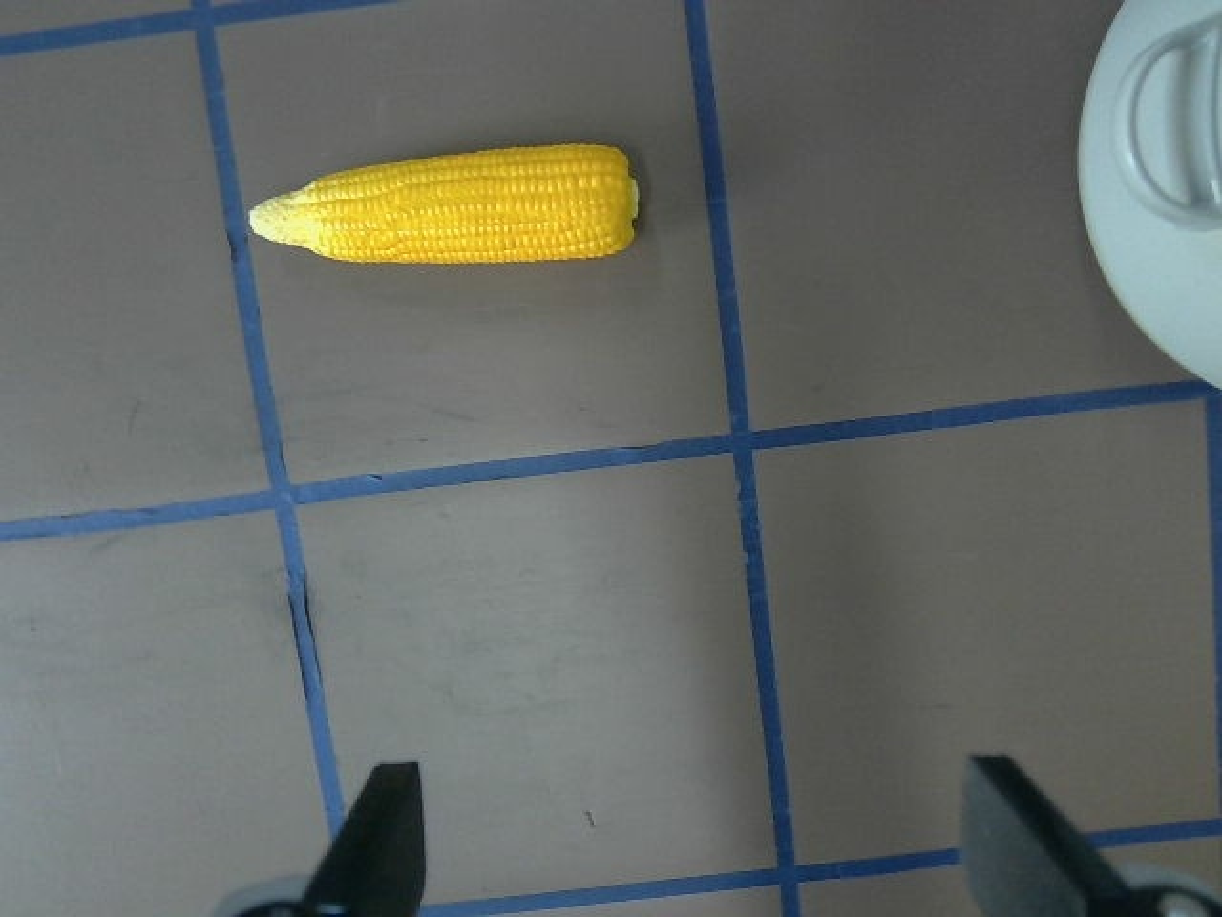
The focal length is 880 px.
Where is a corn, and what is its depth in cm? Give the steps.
Pixel: (449, 205)
Opposite edges: (250, 220), (639, 198)
Size in the image = sqrt((639 - 250)^2 + (220 - 198)^2) = 390 px
Real size ≈ 18.5 cm
Depth = focal length * real size / size in the image = 880 * 18.5 / 390 = 41.7 cm
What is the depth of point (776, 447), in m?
0.45
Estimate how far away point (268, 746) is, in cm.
47.6
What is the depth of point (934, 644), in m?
0.46
